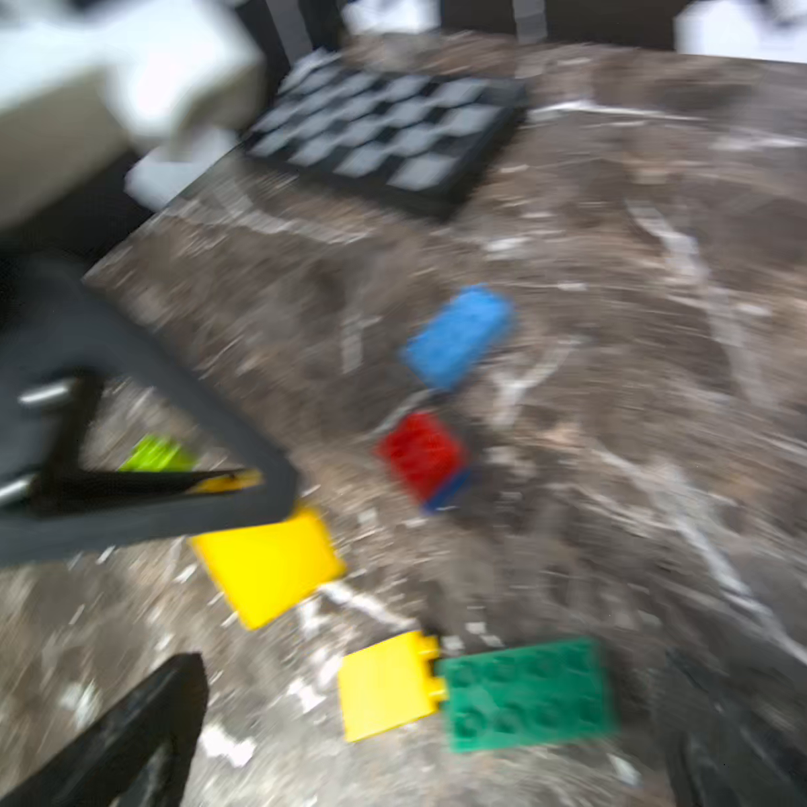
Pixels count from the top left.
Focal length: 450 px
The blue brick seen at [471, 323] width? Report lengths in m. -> Approximately 0.037 m
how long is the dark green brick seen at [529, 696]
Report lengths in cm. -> Approximately 6.5 cm
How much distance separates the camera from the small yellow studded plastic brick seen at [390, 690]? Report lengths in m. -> Approximately 0.200 m
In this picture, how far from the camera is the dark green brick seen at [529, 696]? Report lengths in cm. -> Approximately 18.2 cm
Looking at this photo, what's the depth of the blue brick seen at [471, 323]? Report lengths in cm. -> Approximately 28.1 cm
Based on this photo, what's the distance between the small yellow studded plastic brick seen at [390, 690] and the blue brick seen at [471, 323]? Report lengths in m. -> Approximately 0.190 m
